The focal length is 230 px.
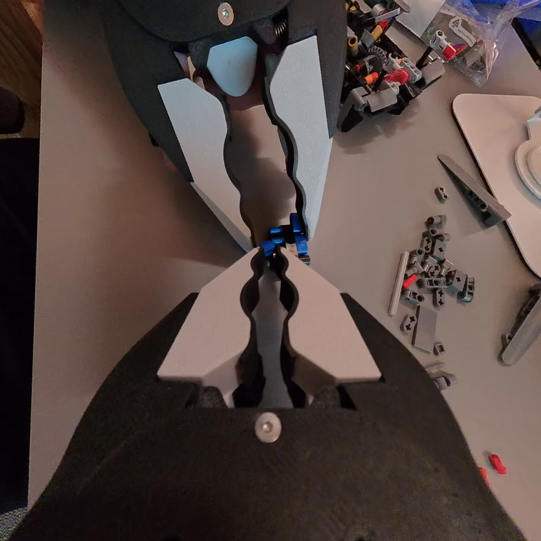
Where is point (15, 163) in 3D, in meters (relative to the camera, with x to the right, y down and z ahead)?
(-0.307, -0.129, 0.273)

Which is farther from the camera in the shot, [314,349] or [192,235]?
[192,235]

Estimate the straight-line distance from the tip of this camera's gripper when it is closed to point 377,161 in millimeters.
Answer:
147

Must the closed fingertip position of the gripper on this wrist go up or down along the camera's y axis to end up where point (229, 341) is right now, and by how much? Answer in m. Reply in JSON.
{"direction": "down", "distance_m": 0.038}

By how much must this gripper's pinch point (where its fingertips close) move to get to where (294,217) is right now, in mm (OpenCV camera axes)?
(16, -22, 6)

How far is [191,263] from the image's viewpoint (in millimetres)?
156

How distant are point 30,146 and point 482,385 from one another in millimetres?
547

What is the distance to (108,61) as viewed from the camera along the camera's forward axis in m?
0.186

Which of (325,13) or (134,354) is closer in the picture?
(134,354)

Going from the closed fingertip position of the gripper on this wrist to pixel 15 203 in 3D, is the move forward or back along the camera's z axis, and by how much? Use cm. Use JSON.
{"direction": "forward", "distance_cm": 7.2}

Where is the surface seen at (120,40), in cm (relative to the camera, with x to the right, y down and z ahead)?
(-5.9, -9.0, 8.9)

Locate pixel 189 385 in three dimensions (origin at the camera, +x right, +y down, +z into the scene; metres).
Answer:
(-0.022, 0.031, 0.061)

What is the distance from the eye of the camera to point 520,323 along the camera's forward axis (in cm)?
19.5

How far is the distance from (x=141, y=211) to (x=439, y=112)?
0.321 m

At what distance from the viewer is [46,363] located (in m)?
0.126

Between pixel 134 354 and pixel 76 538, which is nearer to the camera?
pixel 76 538

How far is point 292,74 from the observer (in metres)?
0.102

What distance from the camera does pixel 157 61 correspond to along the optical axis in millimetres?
94

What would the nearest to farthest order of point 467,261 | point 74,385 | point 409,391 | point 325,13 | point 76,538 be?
point 76,538
point 409,391
point 325,13
point 74,385
point 467,261

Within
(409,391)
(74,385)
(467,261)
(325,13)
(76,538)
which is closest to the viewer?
(76,538)

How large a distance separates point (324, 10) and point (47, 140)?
19.1cm

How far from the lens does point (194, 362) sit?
67 mm

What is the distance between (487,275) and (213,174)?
24.5 cm

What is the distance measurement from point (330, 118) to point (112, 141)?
0.158m

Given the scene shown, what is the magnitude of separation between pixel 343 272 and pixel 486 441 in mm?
155

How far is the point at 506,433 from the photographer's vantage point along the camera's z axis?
6.55 inches

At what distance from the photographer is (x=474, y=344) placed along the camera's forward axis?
0.182 meters
